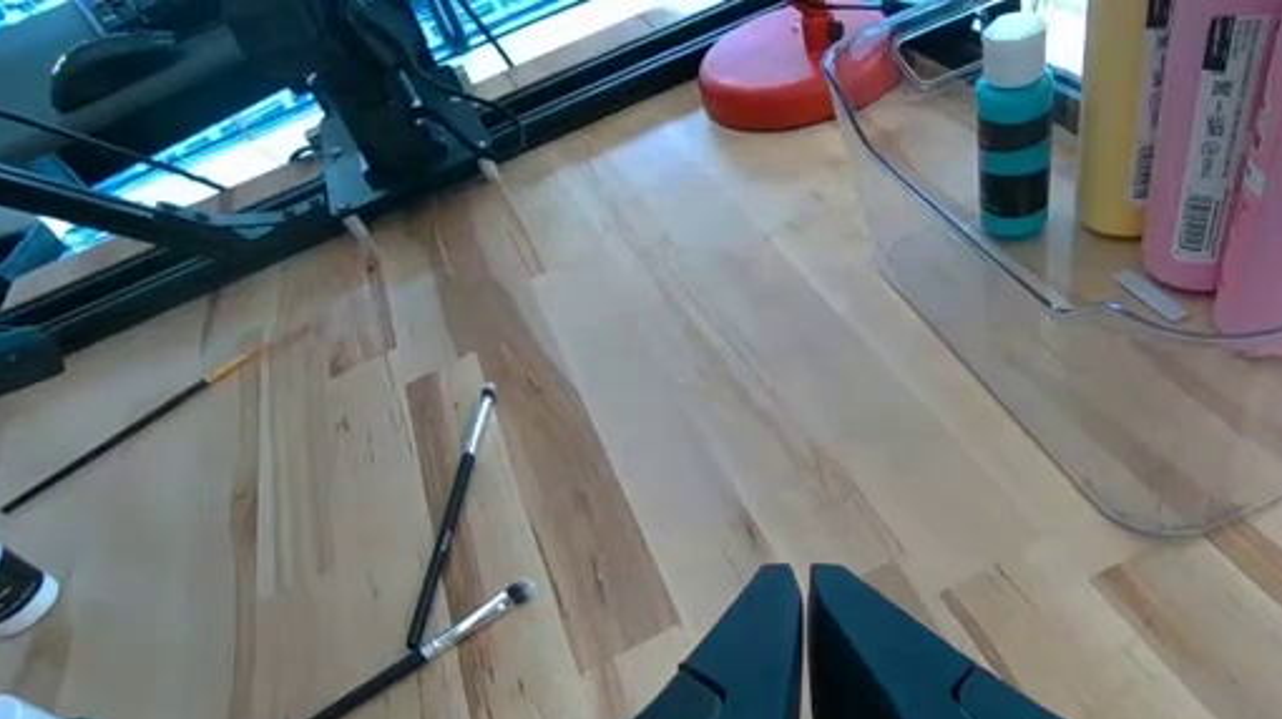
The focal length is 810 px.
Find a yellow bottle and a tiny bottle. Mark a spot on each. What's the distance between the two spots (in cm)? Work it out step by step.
Yellow bottle: pixel (1124, 54), depth: about 33.2 cm
Tiny bottle: pixel (1011, 86), depth: about 36.0 cm
Gap in the image plane: about 3.7 cm
Depth gap = 36.0 - 33.2 = 2.8 cm
Total distance = sqrt(gap in the image plane^2 + depth gap^2) = sqrt(3.7^2 + 2.8^2) = 4.6 cm
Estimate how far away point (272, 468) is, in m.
0.44
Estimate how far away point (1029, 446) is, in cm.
32.7
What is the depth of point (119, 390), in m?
0.53
